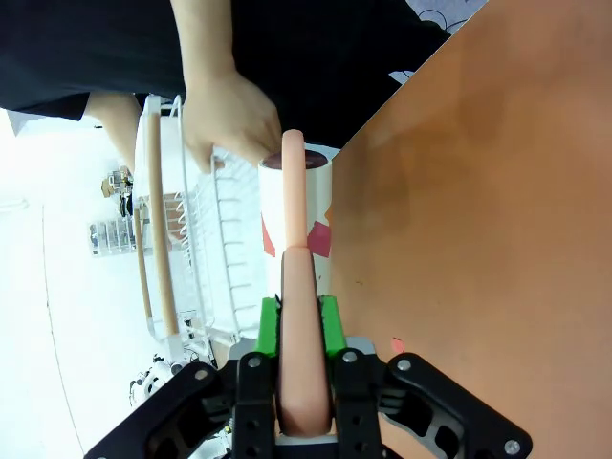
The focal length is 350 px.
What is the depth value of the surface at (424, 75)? Approximately 16.3 in.
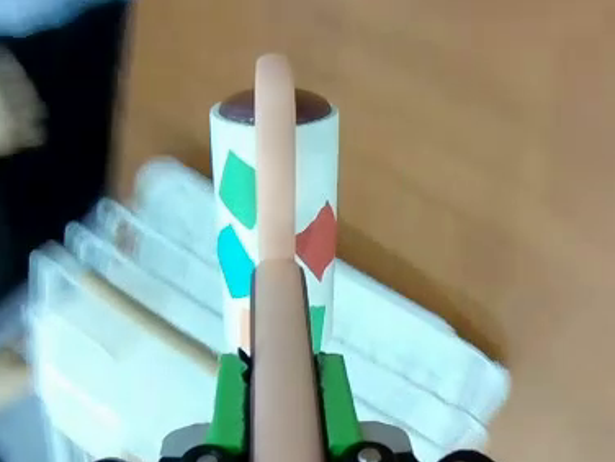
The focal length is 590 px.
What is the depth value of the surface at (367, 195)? Approximately 16.1 in.
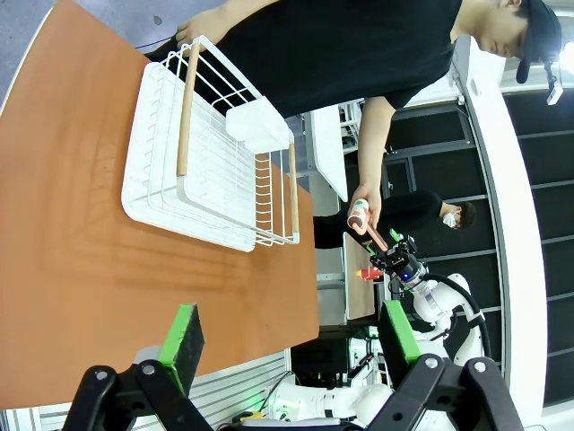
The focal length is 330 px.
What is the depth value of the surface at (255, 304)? Approximately 31.4 in.
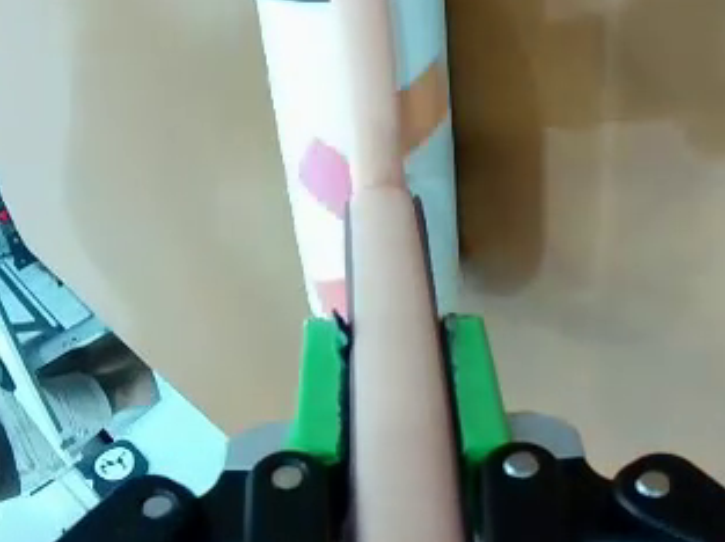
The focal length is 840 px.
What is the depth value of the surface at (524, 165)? Approximately 8.7 in.
